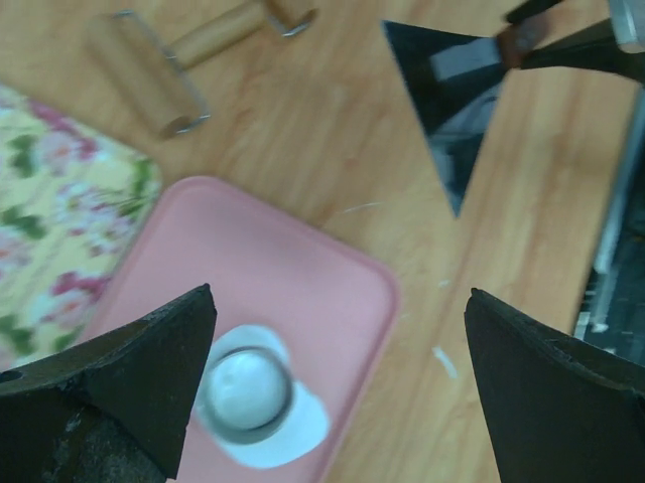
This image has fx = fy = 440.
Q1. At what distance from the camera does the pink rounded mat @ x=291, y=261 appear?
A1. 0.379 m.

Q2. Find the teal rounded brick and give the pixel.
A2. Not in frame.

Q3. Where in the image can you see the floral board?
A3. x=39, y=231

